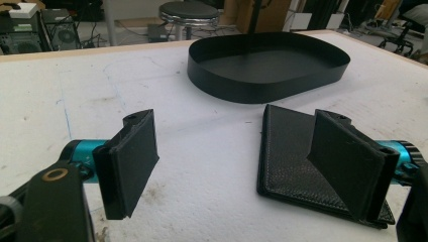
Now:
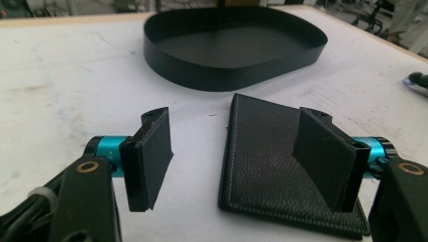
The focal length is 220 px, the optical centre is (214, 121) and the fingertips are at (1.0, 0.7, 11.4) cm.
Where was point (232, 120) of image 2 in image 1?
[266, 126]
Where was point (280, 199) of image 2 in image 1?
[310, 188]
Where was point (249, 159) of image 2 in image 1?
[282, 156]
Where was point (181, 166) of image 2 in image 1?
[224, 161]
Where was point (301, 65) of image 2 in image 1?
[326, 82]
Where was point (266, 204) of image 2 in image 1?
[299, 190]
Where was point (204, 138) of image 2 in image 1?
[242, 140]
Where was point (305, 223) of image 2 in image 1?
[333, 209]
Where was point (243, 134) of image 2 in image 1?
[276, 137]
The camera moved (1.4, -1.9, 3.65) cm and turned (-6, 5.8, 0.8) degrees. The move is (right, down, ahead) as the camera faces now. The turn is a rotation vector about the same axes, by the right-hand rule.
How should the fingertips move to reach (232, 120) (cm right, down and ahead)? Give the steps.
In image 1: (266, 126)
Lens distortion: small
Without the rotation = (266, 126) rotated by (6, -5.8, -0.8) degrees = (243, 102)
Disparity in y = 102 - 120 = -18 px
Pixels from centre = 102 - 121 = -19 px
Depth = (focal length * move down - pixels from centre * move ahead) / disparity = (220 * (-1.9) - (-19) * 3.65) / (-18) = (-418 - (-69.35)) / (-18) = -348.65 / (-18) = 19.4 cm
Right of the camera = (x - centre x) * depth / focal length = (232 - 214) * 19.4 / 220 = 1.6 cm
Down from the camera = (y - centre y) * depth / focal length = (120 - 121) * 19.4 / 220 = -0.1 cm
Offset = (right, down, depth) - fingertips = (1.6, -0.1, 19.4) - (1.0, 0.7, 11.4) = (0.6, -0.8, 8.0) cm
Between the fingers? no
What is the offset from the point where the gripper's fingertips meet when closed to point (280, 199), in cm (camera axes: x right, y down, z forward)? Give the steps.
In image 1: (310, 188)
Lens distortion: small
Without the rotation = (310, 188) rotated by (6, -5.8, -0.8) degrees = (283, 160)
Disparity in y = 160 - 199 = -39 px
Pixels from centre = 160 - 121 = 39 px
Depth = (focal length * move down - pixels from centre * move ahead) / disparity = (220 * (-1.9) - 39 * 3.65) / (-39) = (-418 - 142.35) / (-39) = -560.35 / (-39) = 14.4 cm
Right of the camera = (x - centre x) * depth / focal length = (280 - 214) * 14.4 / 220 = 4.3 cm
Down from the camera = (y - centre y) * depth / focal length = (199 - 121) * 14.4 / 220 = 5.1 cm
Offset = (right, down, depth) - fingertips = (4.3, 5.1, 14.4) - (1.0, 0.7, 11.4) = (3.3, 4.4, 3.0) cm
Between the fingers? no
